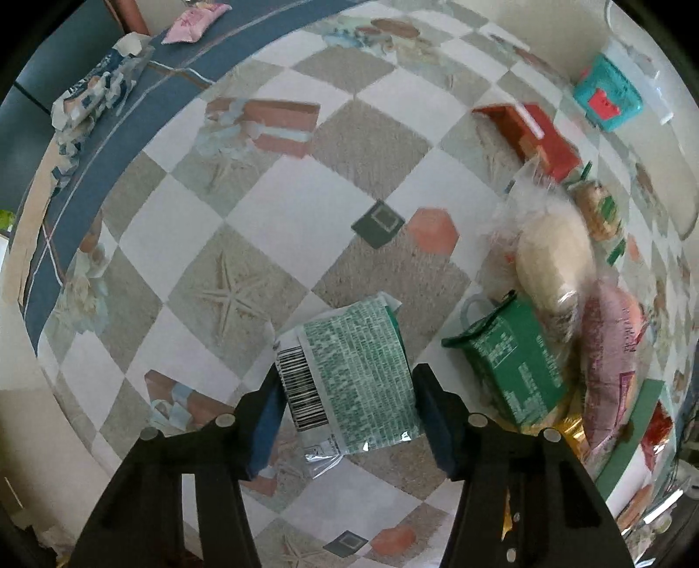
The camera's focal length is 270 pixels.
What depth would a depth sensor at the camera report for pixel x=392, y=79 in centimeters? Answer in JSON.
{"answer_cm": 15.0}

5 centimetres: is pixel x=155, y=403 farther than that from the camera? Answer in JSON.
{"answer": true}

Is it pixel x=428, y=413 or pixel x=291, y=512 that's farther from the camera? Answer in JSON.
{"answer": "pixel x=291, y=512"}

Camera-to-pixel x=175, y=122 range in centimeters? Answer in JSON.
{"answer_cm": 14.1}

